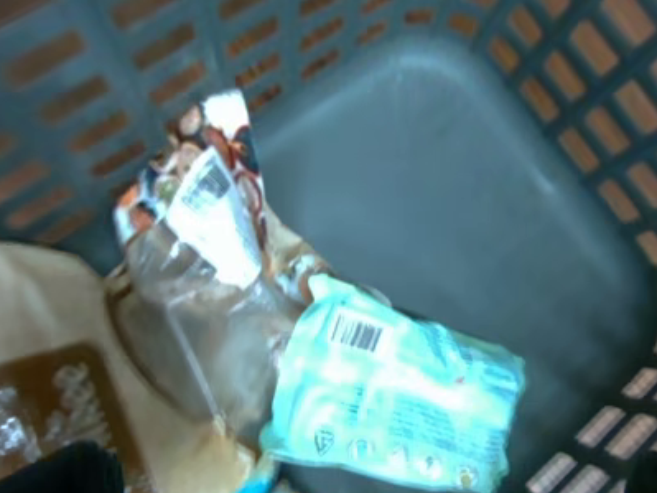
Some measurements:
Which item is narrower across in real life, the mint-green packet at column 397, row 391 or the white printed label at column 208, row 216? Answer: white printed label
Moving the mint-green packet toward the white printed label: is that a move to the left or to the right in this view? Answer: left
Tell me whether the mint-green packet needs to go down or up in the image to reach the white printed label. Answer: up
